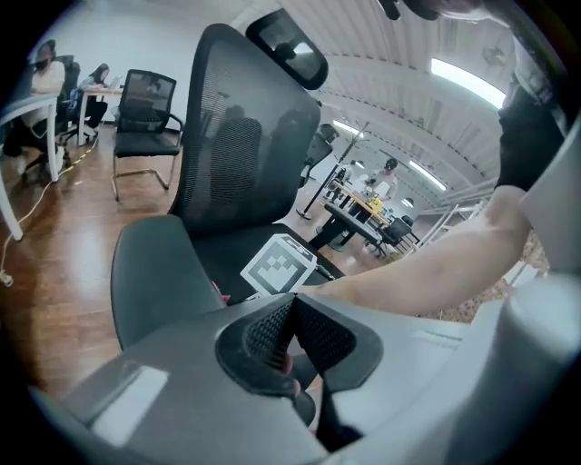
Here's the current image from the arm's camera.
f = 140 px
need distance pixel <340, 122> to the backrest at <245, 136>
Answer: 4.976 metres.
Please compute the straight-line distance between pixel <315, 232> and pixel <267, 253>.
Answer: 1.829 metres.
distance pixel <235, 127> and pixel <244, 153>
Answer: 0.067 metres.
